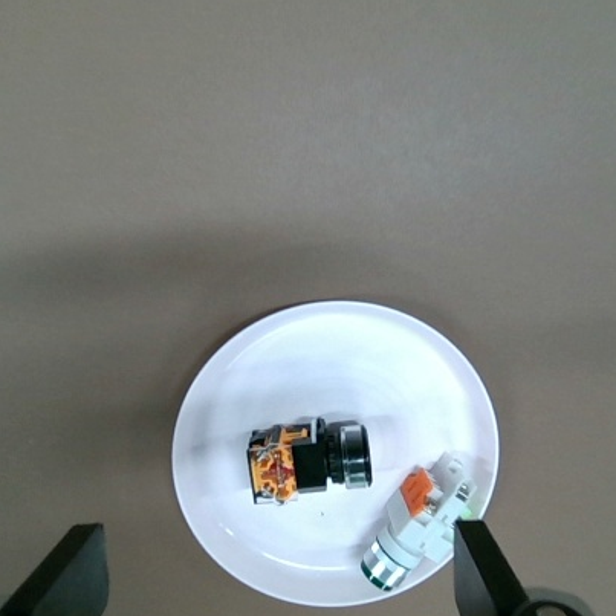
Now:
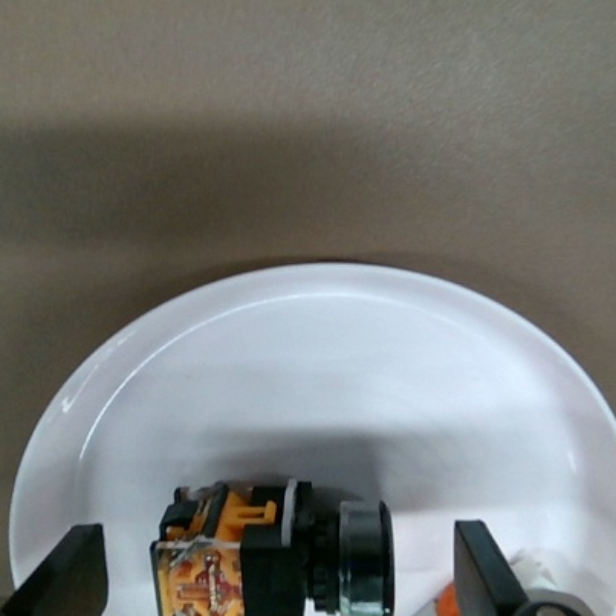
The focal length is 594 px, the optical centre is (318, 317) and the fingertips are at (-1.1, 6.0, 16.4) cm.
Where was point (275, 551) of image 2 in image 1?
[309, 446]
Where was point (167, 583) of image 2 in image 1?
[255, 470]
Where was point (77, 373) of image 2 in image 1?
[204, 368]
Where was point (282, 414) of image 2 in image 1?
[306, 383]
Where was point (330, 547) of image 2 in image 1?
[336, 447]
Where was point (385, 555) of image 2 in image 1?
[365, 448]
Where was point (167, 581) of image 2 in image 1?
[255, 469]
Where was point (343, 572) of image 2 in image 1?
[344, 459]
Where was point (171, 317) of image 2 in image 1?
[249, 335]
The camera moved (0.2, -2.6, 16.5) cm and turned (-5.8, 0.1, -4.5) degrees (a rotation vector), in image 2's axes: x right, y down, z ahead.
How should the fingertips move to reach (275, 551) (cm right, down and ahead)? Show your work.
Match in image 1: (309, 446)
Lens distortion: small
With the camera's turn undone = (309, 446) rotated by (5.8, -0.1, 4.5) degrees = (301, 383)
Shift in y = 383 - 551 = -168 px
Pixels from centre = 383 - 317 = 66 px
Depth = (focal length · move down - pixels from centre · move ahead) / shift = (594 · (-2.6) - 66 · 16.5) / (-168) = (-1544.4 - 1089) / (-168) = -2633.4 / (-168) = 15.7 cm
Right of the camera = (x - centre x) · depth / focal length = (275 - 318) · 15.7 / 594 = -1.1 cm
Down from the camera = (y - centre y) · depth / focal length = (551 - 317) · 15.7 / 594 = 6.2 cm
Offset = (right, down, depth) - fingertips = (-1.1, 6.2, 15.7) - (-1.1, 6.0, 16.4) = (0.0, 0.2, -0.7) cm
Is that point where the fingertips would close? yes
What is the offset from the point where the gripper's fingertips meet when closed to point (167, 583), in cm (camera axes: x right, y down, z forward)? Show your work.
Match in image 1: (255, 470)
Lens distortion: small
With the camera's turn undone = (255, 470) rotated by (5.8, -0.1, 4.5) degrees = (246, 402)
Shift in y = 402 - 583 = -181 px
Pixels from centre = 402 - 317 = 85 px
Depth = (focal length · move down - pixels from centre · move ahead) / shift = (594 · (-2.6) - 85 · 16.5) / (-181) = (-1544.4 - 1402.5) / (-181) = -2946.9 / (-181) = 16.3 cm
Right of the camera = (x - centre x) · depth / focal length = (167 - 318) · 16.3 / 594 = -4.1 cm
Down from the camera = (y - centre y) · depth / focal length = (583 - 317) · 16.3 / 594 = 7.3 cm
Offset = (right, down, depth) - fingertips = (-4.1, 7.3, 16.3) - (-1.1, 6.0, 16.4) = (-3.0, 1.3, -0.1) cm
Is that point where the fingertips would close? maybe
